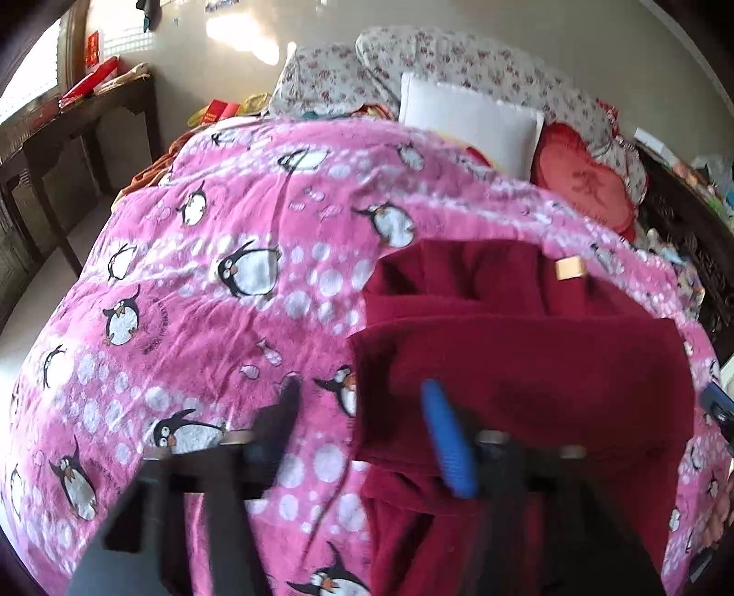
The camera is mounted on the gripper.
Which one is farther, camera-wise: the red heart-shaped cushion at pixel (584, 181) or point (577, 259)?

It's the red heart-shaped cushion at pixel (584, 181).

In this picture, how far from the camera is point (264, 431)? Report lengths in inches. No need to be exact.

Roughly 3 in.

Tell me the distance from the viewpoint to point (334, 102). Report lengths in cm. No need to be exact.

66 cm, roughly.

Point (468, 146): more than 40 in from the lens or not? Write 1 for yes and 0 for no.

0

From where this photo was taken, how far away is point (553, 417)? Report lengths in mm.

The depth is 141 mm.

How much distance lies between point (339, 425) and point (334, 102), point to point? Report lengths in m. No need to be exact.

approx 0.84 m

